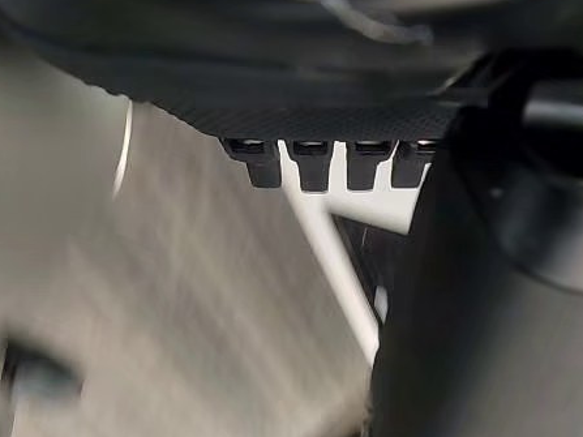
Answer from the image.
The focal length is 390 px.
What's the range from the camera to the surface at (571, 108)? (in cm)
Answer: 4.7 cm
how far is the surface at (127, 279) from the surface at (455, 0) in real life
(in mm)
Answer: 677 mm
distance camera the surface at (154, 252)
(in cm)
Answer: 65.8 cm
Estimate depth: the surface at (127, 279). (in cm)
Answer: 64.8 cm
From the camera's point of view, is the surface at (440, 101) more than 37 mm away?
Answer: yes
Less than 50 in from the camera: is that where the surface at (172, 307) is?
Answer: yes
